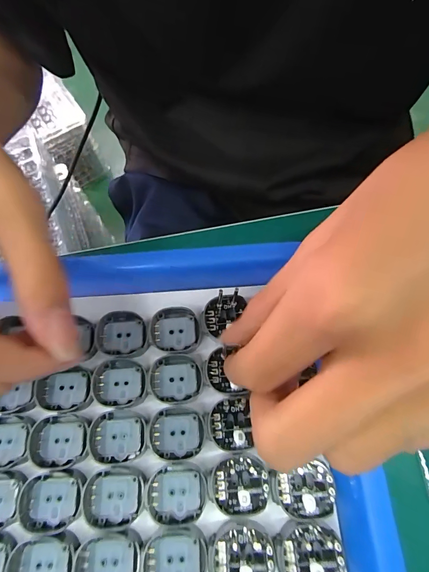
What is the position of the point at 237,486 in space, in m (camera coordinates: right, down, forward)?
(0.011, 0.094, 0.148)

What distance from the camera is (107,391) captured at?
0.170 m

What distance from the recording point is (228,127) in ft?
0.935

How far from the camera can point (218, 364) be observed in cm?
17.1

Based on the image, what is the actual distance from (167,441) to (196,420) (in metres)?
0.018

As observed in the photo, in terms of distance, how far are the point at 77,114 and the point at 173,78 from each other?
37.7cm

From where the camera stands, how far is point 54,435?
16.1 cm

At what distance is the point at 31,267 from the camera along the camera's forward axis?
0.398 ft

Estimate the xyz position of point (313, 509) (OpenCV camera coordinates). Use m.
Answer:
(0.045, 0.101, 0.142)

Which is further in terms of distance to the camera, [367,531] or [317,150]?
[317,150]

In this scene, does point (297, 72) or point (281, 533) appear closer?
point (281, 533)

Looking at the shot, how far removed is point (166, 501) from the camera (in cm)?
14.9

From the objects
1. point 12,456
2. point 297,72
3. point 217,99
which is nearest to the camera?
point 12,456

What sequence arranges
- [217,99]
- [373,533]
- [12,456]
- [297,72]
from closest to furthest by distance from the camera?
[373,533], [12,456], [297,72], [217,99]

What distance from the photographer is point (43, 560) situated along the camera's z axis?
0.139 meters

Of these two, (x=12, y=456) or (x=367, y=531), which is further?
(x=12, y=456)

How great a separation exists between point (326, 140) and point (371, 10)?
8.1 cm

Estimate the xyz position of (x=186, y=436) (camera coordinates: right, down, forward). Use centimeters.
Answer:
(-1.5, 7.6, 16.0)

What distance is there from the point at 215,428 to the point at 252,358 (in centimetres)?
6.8

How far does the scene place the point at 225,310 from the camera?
181 millimetres

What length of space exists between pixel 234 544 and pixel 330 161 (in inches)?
10.89

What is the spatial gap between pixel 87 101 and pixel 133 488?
0.609m

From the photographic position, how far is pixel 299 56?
0.242 metres
